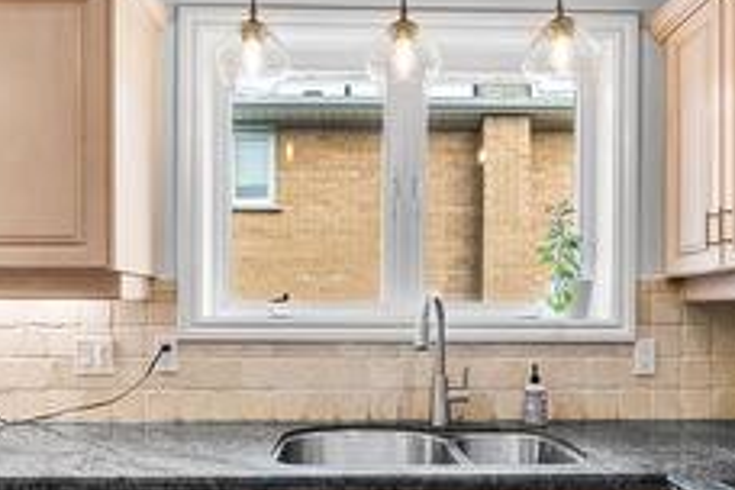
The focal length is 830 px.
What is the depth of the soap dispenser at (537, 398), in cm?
248.0
